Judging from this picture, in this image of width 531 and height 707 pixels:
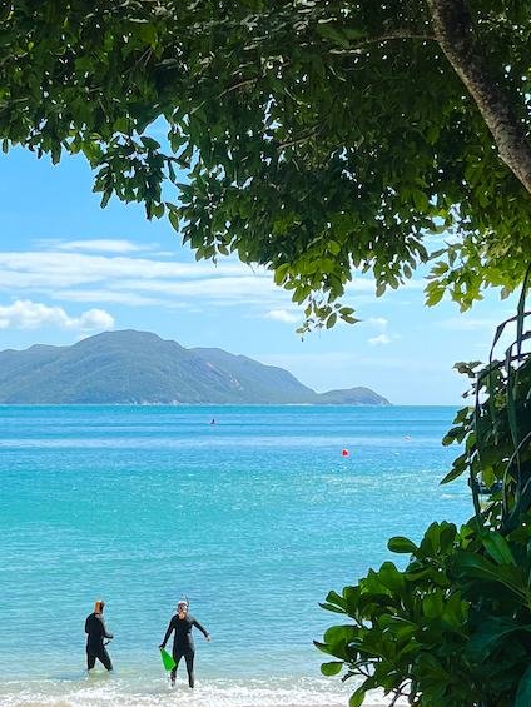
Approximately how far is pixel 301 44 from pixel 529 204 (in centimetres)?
180

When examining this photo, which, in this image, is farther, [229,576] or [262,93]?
[229,576]

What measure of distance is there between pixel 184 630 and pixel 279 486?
37766 mm

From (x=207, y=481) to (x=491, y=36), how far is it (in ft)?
156

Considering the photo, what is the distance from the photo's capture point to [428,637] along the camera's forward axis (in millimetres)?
2968

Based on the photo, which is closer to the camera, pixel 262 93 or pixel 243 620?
pixel 262 93

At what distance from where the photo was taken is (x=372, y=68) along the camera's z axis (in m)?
4.68

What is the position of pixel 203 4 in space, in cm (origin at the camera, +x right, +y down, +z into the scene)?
(-22, -129, 403)

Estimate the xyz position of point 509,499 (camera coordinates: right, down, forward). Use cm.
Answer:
(67, 39, 331)

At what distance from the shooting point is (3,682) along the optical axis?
586 inches

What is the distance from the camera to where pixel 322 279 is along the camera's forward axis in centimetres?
584

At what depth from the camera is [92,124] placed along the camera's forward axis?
4345mm

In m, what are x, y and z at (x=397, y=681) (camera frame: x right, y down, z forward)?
(0.37, 0.93, 3.48)

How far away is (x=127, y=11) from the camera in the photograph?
147 inches

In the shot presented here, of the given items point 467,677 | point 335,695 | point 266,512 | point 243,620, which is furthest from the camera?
point 266,512

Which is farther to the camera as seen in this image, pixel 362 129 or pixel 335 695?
pixel 335 695

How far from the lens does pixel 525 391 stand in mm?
3408

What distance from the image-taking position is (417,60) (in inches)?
186

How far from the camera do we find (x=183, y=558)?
28.9 metres

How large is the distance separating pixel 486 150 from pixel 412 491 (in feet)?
151

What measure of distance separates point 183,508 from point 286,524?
5646 millimetres

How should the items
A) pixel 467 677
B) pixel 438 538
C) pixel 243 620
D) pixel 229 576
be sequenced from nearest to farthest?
1. pixel 467 677
2. pixel 438 538
3. pixel 243 620
4. pixel 229 576

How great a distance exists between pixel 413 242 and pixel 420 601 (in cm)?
267
